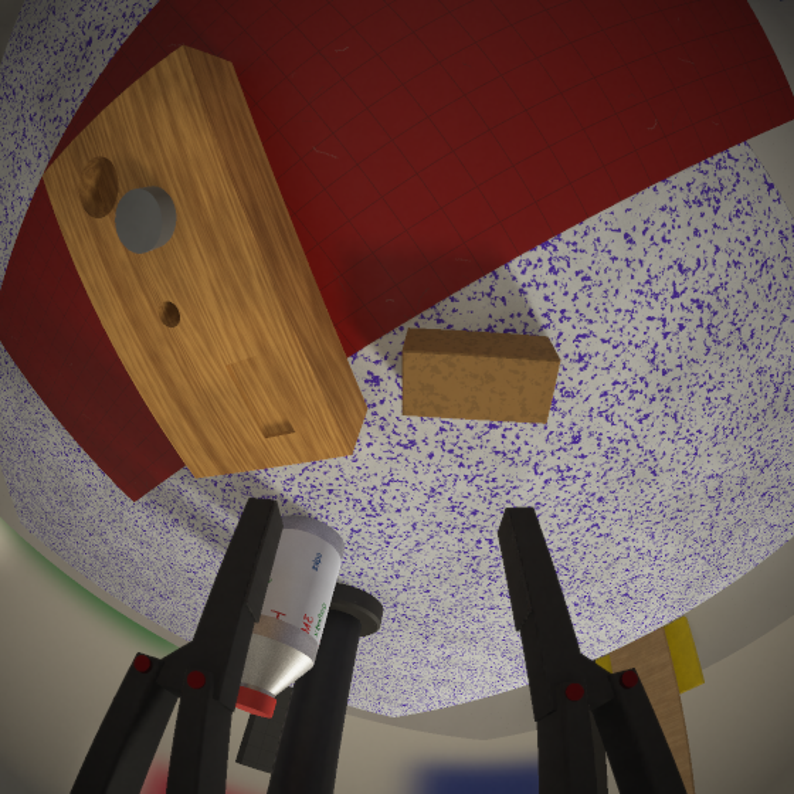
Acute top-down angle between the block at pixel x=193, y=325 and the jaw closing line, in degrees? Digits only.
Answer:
70
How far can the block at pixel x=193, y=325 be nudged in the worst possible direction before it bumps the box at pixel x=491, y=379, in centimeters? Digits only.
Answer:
2.7
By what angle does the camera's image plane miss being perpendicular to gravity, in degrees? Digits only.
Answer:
33
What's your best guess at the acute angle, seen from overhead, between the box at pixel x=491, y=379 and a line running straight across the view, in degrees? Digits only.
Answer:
1
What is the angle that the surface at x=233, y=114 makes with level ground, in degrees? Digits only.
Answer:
90
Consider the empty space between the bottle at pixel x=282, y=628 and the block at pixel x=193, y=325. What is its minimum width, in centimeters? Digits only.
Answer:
8.4
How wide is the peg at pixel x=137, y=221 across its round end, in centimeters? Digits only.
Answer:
3.0
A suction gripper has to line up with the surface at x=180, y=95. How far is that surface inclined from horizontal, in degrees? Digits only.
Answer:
0
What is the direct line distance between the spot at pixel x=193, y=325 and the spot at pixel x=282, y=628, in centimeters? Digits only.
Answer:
19.3
